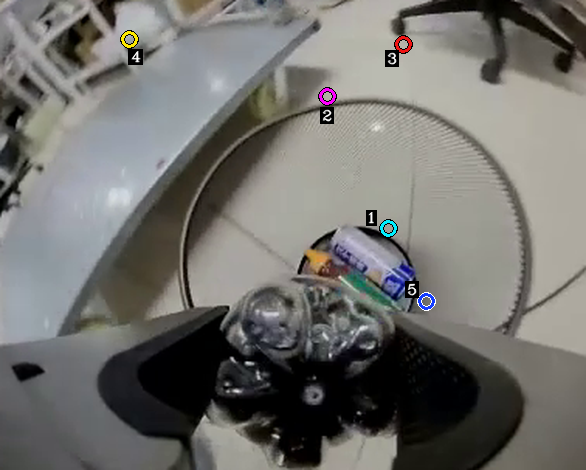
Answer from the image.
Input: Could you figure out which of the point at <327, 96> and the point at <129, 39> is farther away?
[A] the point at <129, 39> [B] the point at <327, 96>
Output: A
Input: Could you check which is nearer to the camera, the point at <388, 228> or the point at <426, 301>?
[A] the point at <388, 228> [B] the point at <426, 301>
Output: B
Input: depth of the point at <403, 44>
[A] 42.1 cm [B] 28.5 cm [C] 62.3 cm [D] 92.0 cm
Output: C
